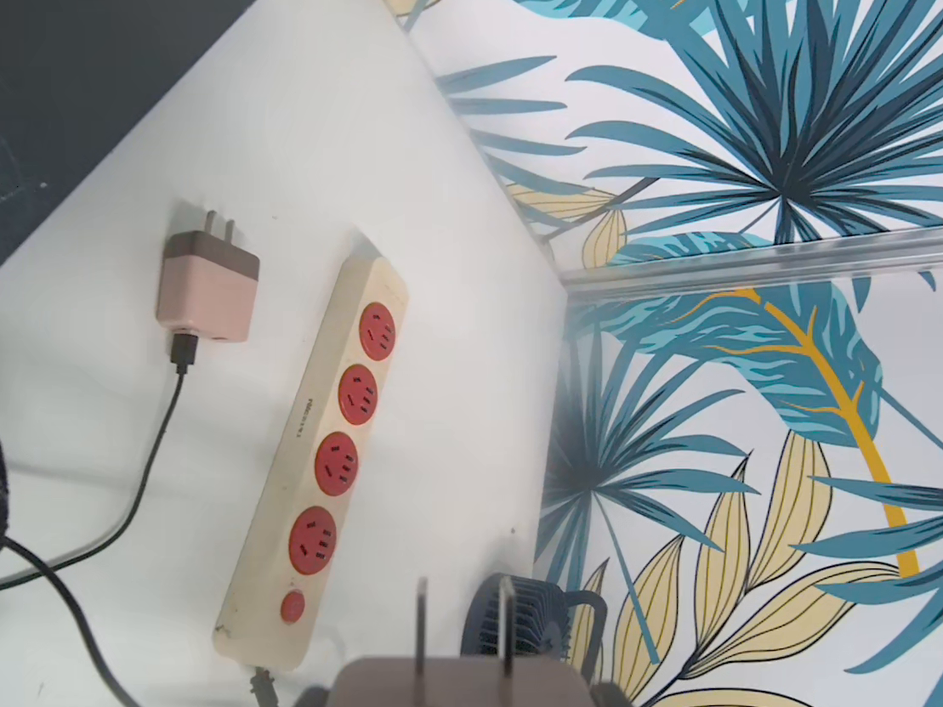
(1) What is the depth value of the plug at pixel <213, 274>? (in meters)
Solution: Somewhere near 0.29 m.
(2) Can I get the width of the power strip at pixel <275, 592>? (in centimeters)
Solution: Approximately 5 cm.
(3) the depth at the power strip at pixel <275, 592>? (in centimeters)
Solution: Looks like 32 cm.
